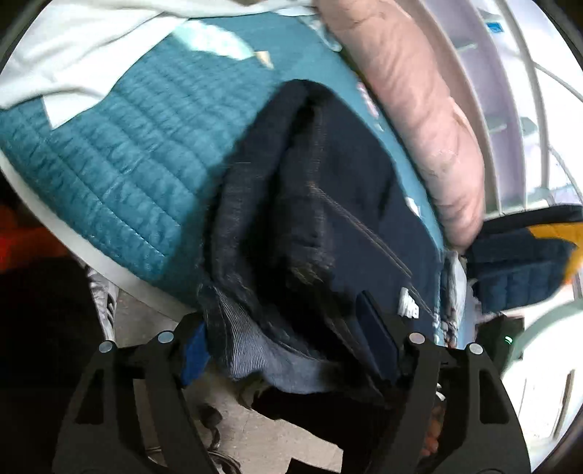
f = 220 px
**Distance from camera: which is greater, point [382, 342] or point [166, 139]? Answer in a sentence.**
Point [166, 139] sits farther back.

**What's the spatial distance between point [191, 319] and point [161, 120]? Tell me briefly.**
Best guess: 12.9 centimeters.

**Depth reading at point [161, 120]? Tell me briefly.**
12.0 centimeters.

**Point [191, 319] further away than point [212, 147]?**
Nope.

